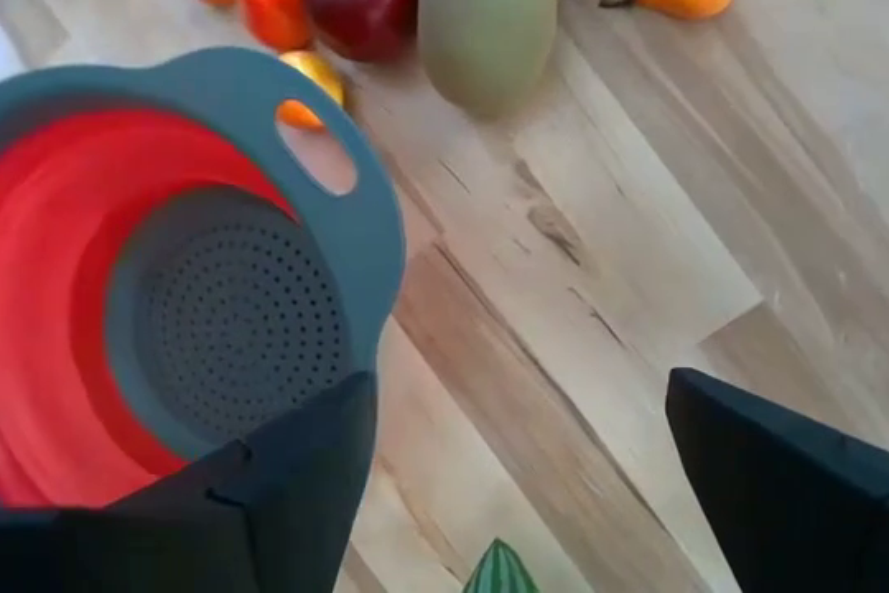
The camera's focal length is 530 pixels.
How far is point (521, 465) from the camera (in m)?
0.247
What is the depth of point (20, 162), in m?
0.198
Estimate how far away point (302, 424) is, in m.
0.079
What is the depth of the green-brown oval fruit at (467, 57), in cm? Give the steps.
Actual size ~ 4.5 cm
Endpoints: (422, 57), (547, 57)
Apparent size = 547 - 422 = 125 px
Depth = focal length * actual size / apparent size = 530 * 4.5 / 125 = 19.1 cm
